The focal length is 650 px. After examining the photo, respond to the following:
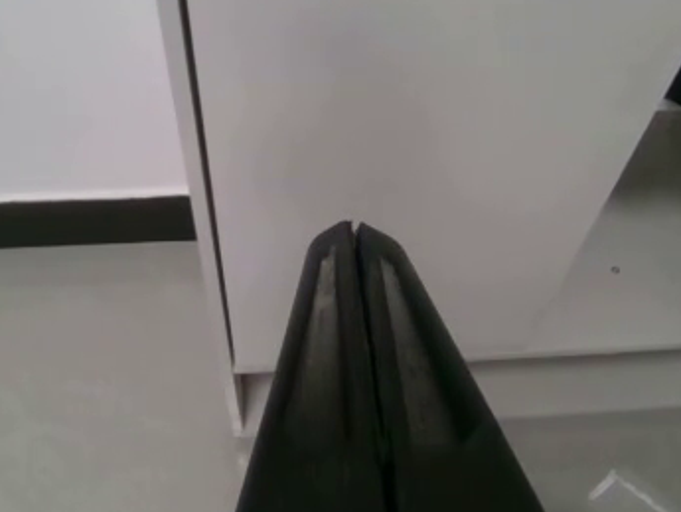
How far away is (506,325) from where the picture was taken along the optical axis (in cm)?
43.7

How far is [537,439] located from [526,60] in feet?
1.238

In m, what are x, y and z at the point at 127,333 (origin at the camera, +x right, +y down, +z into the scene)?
(-0.195, 0.071, 0.575)

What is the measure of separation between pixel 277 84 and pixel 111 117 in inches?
12.20

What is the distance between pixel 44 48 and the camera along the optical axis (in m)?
0.479

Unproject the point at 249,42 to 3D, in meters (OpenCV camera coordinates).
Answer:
(-0.036, -0.084, 0.255)

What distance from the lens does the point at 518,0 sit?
0.849ft

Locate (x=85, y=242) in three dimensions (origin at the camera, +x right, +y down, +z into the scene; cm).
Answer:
(-25.0, -1.3, 61.8)

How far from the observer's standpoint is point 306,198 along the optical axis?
324mm

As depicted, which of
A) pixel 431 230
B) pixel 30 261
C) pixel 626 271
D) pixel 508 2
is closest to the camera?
pixel 508 2

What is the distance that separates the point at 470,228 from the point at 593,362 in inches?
11.58

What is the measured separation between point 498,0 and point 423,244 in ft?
0.462

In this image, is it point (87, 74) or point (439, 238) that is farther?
point (87, 74)

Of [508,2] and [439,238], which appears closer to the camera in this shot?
[508,2]

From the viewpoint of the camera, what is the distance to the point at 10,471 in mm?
495

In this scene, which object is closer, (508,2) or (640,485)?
(508,2)

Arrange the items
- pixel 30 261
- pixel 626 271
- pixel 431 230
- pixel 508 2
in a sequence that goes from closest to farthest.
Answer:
pixel 508 2
pixel 431 230
pixel 626 271
pixel 30 261

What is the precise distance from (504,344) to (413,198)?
0.566ft

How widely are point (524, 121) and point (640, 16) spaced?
6.2 cm

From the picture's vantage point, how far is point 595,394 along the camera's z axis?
578 mm

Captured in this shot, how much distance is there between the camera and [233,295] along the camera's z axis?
376 mm

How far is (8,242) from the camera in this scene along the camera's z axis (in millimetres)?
604

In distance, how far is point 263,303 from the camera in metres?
0.387
